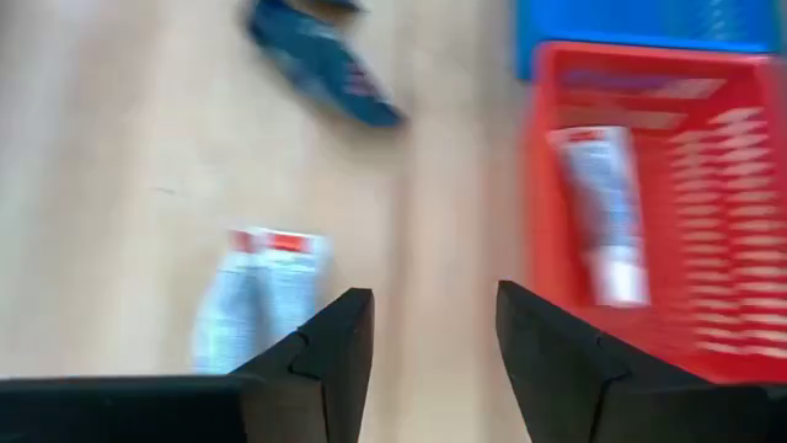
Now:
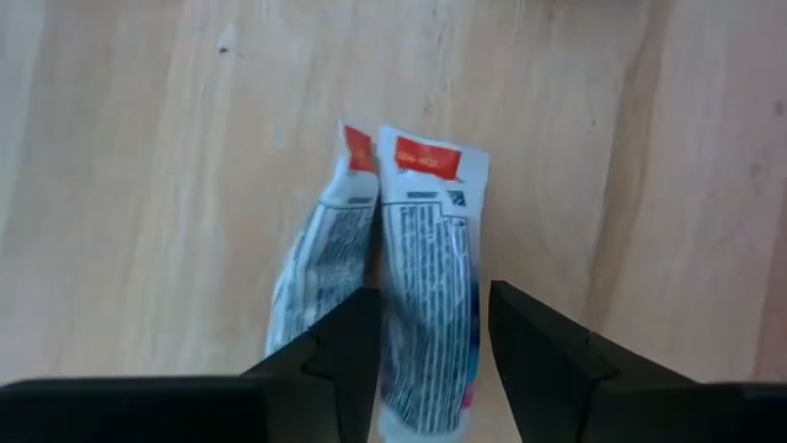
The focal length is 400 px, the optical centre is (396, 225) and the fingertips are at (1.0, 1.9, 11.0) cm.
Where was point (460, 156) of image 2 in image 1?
[305, 239]
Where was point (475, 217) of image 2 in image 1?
[318, 271]
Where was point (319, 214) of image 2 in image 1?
[223, 276]
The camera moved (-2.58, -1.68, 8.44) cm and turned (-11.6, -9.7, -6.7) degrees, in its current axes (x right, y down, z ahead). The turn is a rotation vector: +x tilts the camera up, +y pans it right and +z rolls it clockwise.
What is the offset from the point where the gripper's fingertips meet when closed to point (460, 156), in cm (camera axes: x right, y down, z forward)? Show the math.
Match in image 1: (305, 239)
Lens distortion: small
Without the rotation = (305, 239) rotated by (11.6, 9.7, 6.7) degrees = (377, 151)
Disparity in x = 377 - 460 = -83 px
Pixels from centre = 377 - 396 = -19 px
Depth = (focal length × move right - pixels from centre × move ahead) / disparity = (400 × (-2.58) - (-19) × 8.44) / (-83) = (-1032 - (-160.36)) / (-83) = -871.64 / (-83) = 10.5 cm
Right of the camera = (x - centre x) × depth / focal length = (460 - 396) × 10.5 / 400 = 1.7 cm
Down from the camera = (y - centre y) × depth / focal length = (156 - 225) × 10.5 / 400 = -1.8 cm
From the fingertips = (right, down, depth) - fingertips = (1.7, -1.8, 10.5) - (1.0, 1.9, 11.0) = (0.7, -3.7, -0.5) cm
Would closing now pinch that exact spot? no
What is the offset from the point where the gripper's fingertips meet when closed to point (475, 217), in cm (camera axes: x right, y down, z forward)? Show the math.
Match in image 1: (318, 271)
Lens distortion: small
Without the rotation = (318, 271) rotated by (11.6, 9.7, 6.7) degrees = (387, 184)
Disparity in x = 387 - 475 = -88 px
Pixels from centre = 387 - 396 = -9 px
Depth = (focal length × move right - pixels from centre × move ahead) / disparity = (400 × (-2.58) - (-9) × 8.44) / (-88) = (-1032 - (-75.96)) / (-88) = -956.04 / (-88) = 10.9 cm
Right of the camera = (x - centre x) × depth / focal length = (475 - 396) × 10.9 / 400 = 2.2 cm
Down from the camera = (y - centre y) × depth / focal length = (217 - 225) × 10.9 / 400 = -0.2 cm
From the fingertips = (right, down, depth) - fingertips = (2.2, -0.2, 10.9) - (1.0, 1.9, 11.0) = (1.2, -2.1, -0.1) cm
Would closing now pinch that exact spot? no
